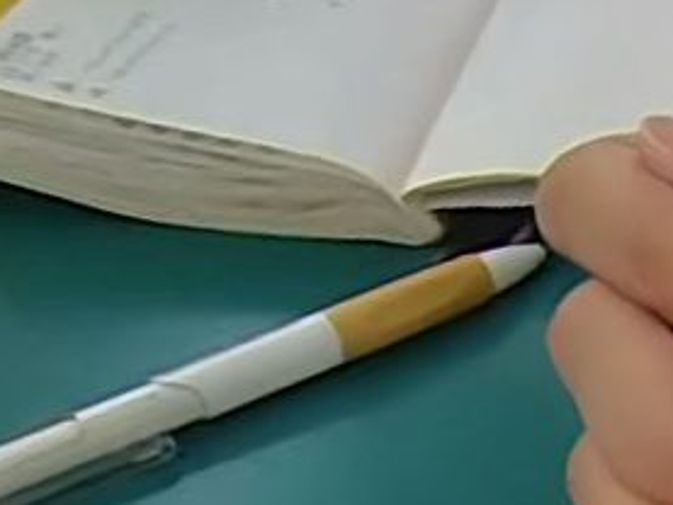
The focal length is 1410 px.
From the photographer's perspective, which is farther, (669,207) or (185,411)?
(185,411)

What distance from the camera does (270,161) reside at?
0.330 meters

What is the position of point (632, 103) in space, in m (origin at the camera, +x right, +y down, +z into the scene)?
(0.080, -0.040, 0.372)

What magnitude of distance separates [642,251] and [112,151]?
190 mm

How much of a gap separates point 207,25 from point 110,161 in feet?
0.189

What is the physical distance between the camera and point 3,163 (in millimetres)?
353

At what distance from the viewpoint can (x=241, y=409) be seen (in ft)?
0.935

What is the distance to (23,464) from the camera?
0.880 ft

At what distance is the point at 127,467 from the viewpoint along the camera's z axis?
0.898 ft

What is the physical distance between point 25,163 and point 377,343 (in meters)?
0.109

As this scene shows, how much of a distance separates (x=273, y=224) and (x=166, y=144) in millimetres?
31

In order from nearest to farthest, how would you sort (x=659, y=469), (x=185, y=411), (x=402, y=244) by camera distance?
(x=659, y=469), (x=185, y=411), (x=402, y=244)

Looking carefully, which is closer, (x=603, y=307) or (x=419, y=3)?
(x=603, y=307)

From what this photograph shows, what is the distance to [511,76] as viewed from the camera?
36.1 centimetres

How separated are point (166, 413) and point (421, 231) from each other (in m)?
0.082

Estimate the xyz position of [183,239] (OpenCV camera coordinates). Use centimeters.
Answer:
(-3.7, -0.3, 34.8)

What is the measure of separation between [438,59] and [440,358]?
10.9cm

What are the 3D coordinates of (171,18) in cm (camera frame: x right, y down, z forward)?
(-4.4, -6.3, 38.0)

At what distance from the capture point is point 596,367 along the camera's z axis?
179mm

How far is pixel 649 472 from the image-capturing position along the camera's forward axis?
6.63 inches

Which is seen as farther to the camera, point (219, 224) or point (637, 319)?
point (219, 224)

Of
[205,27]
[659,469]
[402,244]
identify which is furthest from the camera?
[205,27]

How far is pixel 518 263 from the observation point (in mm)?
309
